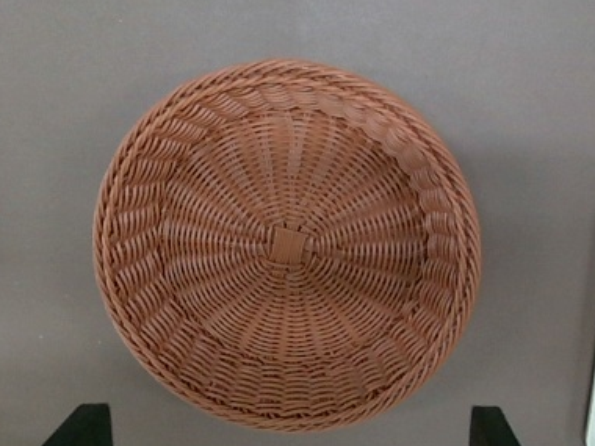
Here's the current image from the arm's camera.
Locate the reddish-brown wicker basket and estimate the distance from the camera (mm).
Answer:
(287, 243), 496 millimetres
